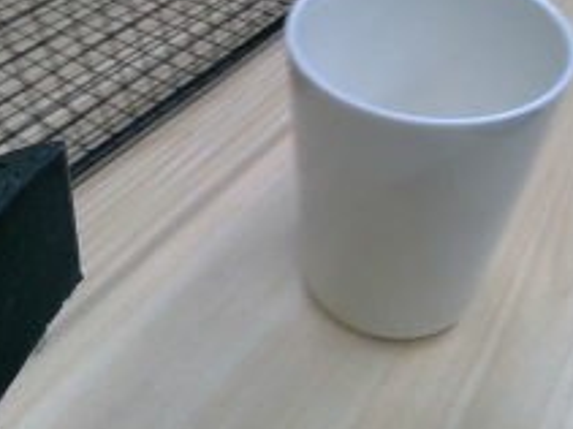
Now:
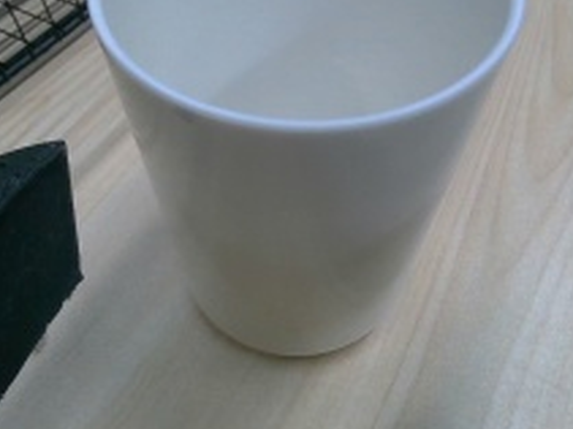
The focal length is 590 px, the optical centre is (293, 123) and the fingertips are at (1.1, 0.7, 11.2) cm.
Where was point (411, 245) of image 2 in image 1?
[486, 255]
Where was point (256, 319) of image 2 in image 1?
[365, 295]
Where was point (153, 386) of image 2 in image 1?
[276, 352]
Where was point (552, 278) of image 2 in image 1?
out of view
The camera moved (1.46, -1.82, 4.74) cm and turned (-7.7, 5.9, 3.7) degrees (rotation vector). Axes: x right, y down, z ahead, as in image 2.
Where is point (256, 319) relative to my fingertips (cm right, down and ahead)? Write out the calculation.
Match in image 1: (365, 295)
Lens distortion: small
With the camera's turn undone = (365, 295) rotated by (7.7, -5.9, -3.7) degrees = (311, 208)
Shift in y = 208 − 319 = -111 px
Pixels from centre = 208 − 123 = 85 px
Depth = (focal length × move down − pixels from centre × move ahead) ÷ shift = (590 × (-1.82) − 85 × 4.74) ÷ (-111) = (-1073.8 − 402.9) ÷ (-111) = -1476.7 ÷ (-111) = 13.3 cm
Right of the camera = (x − centre x) × depth ÷ focal length = (256 − 293) × 13.3 ÷ 590 = -0.8 cm
Down from the camera = (y − centre y) × depth ÷ focal length = (319 − 123) × 13.3 ÷ 590 = 4.4 cm
From the fingertips = (right, down, depth) − fingertips = (-0.8, 4.4, 13.3) − (1.1, 0.7, 11.2) = (-1.9, 3.7, 2.1) cm
Between the fingers? no
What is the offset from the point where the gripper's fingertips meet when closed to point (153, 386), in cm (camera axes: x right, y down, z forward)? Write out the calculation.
Match in image 1: (276, 352)
Lens distortion: small
With the camera's turn undone = (276, 352) rotated by (7.7, -5.9, -3.7) degrees = (229, 269)
Shift in y = 269 − 386 = -117 px
Pixels from centre = 269 − 123 = 146 px
Depth = (focal length × move down − pixels from centre × move ahead) ÷ shift = (590 × (-1.82) − 146 × 4.74) ÷ (-117) = (-1073.8 − 692.04) ÷ (-117) = -1765.84 ÷ (-117) = 15.1 cm
Right of the camera = (x − centre x) × depth ÷ focal length = (153 − 293) × 15.1 ÷ 590 = -3.6 cm
Down from the camera = (y − centre y) × depth ÷ focal length = (386 − 123) × 15.1 ÷ 590 = 6.7 cm
From the fingertips = (right, down, depth) − fingertips = (-3.6, 6.7, 15.1) − (1.1, 0.7, 11.2) = (-4.7, 6.0, 3.9) cm
Between the fingers? no
